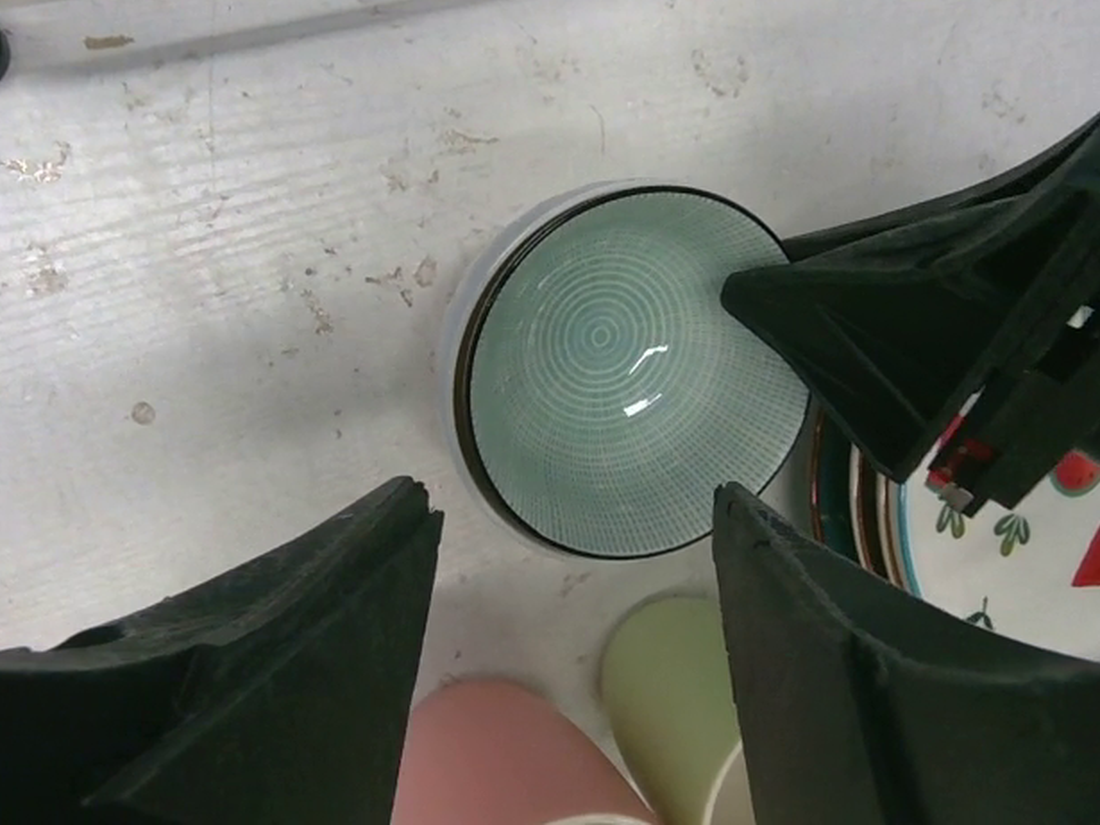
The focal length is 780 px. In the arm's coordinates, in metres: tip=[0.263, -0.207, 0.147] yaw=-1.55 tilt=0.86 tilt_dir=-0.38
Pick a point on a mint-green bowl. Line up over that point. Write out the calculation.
Mint-green bowl: pixel (623, 405)
Spot straight below the gripper: (480, 443)
Error right in the image ≈ 0.057 m
Error up in the image ≈ 0.005 m
Image right, in the arm's axes = (cos(yaw), sin(yaw)) = (cos(-1.55), sin(-1.55)) = (0.021, -1.000)
Image up, in the arm's axes = (-sin(yaw), cos(yaw)) = (1.000, 0.021)
Move = error right · image right + error up · image up = 0.057 · (0.021, -1.000) + 0.005 · (1.000, 0.021) = (0.006, -0.057) m
Target = tip + move = (0.263, -0.207) + (0.006, -0.057) = (0.269, -0.264) m
Distance to move = √(0.006² + (-0.057)²) = 0.057 m
Lined up before the move (within 0.02 m)? 0.057 ≥ 0.02, so no
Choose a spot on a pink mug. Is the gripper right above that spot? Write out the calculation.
Pink mug: pixel (501, 766)
Spot straight below the gripper: (480, 443)
Error right in the image ≈ 0.007 m
Error up in the image ≈ -0.097 m
Image right, in the arm's axes = (cos(yaw), sin(yaw)) = (cos(-1.55), sin(-1.55)) = (0.021, -1.000)
Image up, in the arm's axes = (-sin(yaw), cos(yaw)) = (1.000, 0.021)
Move = error right · image right + error up · image up = 0.007 · (0.021, -1.000) + (-0.097) · (1.000, 0.021) = (-0.097, -0.009) m
Target = tip + move = (0.263, -0.207) + (-0.097, -0.009) = (0.166, -0.216) m
Distance to move = √((-0.097)² + (-0.009)²) = 0.097 m
Lined up (within 0.02 m)? 0.097 ≥ 0.02, so no
